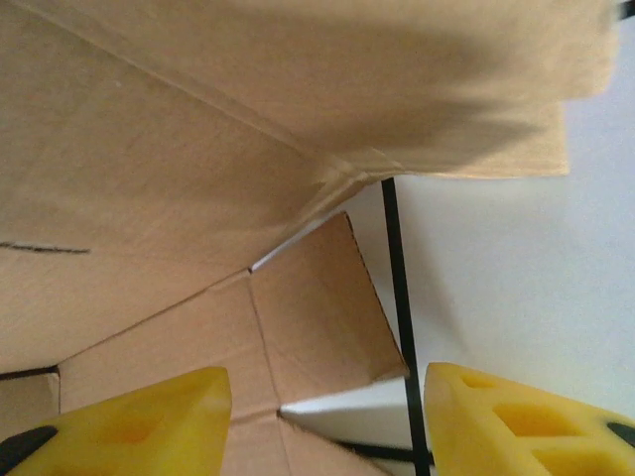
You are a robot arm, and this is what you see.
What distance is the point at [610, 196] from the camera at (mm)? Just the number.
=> 86
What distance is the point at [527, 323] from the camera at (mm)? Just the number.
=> 92
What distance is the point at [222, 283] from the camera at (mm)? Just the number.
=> 148
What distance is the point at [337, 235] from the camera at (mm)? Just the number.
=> 123
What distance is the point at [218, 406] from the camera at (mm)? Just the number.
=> 85
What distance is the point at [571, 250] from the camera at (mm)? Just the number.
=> 89
